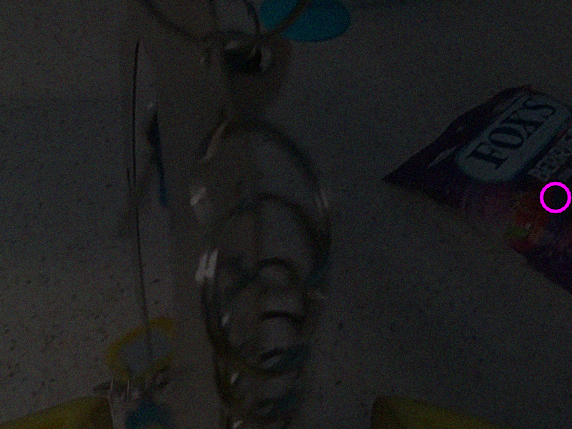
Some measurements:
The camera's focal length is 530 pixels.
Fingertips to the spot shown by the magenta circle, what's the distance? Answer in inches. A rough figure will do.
10
